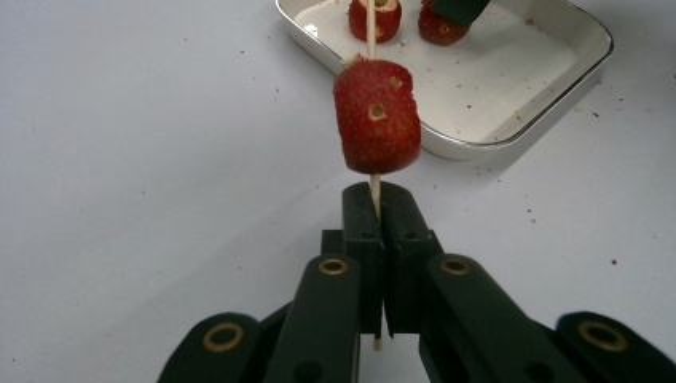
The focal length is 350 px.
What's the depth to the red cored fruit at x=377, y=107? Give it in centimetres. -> 8.2 centimetres.
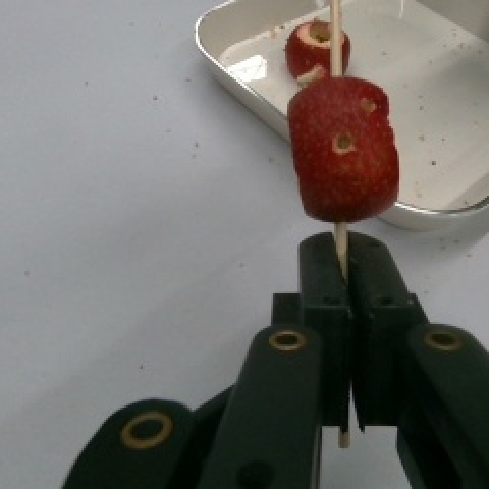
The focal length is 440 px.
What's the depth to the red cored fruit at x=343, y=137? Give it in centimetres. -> 8.2 centimetres.
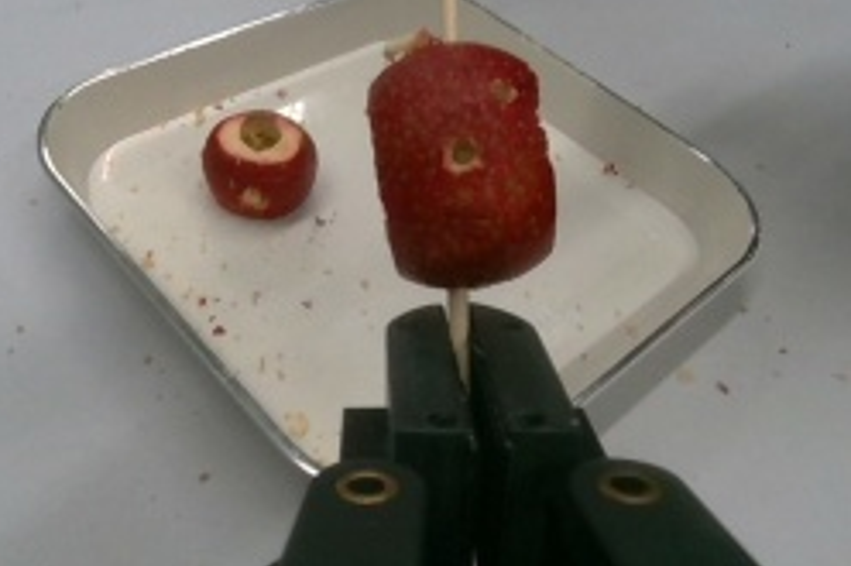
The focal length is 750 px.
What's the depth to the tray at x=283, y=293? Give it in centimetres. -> 18.3 centimetres.
